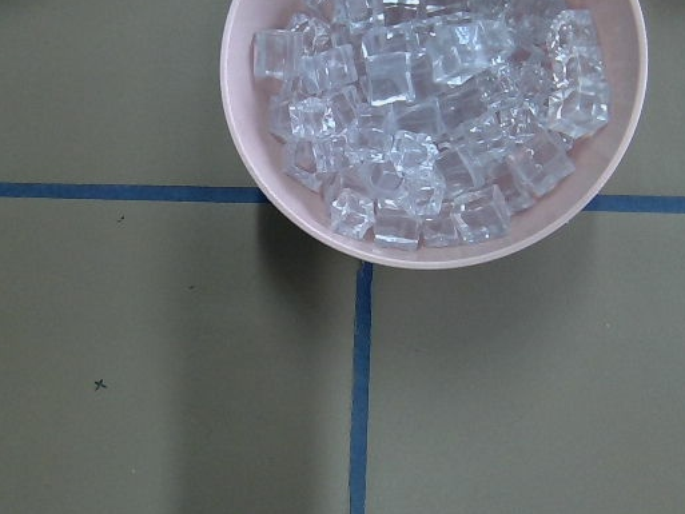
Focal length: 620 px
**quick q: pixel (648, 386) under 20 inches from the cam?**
Yes.

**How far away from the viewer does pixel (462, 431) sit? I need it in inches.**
15.0

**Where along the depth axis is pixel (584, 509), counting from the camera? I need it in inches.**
14.7

